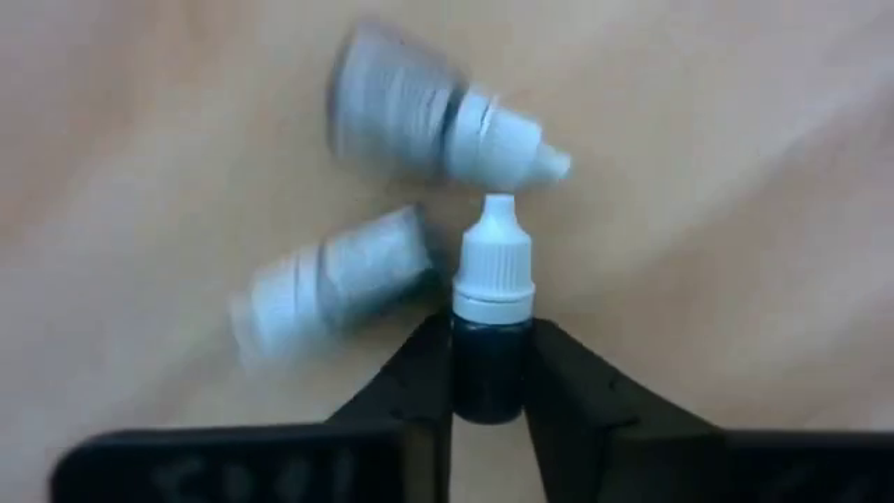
- What's the distance to the white cap at column 496, row 266 from the camera position?
- 8.6cm
- I'd like the real length of the dark white-capped vial at column 492, row 299, please.
- 4.6cm
- What width must the gripper clear to close on the dark white-capped vial at column 492, row 299?
- 1.6cm
- what is distance of the dark white-capped vial at column 492, row 299 to the camera
- 8.6cm
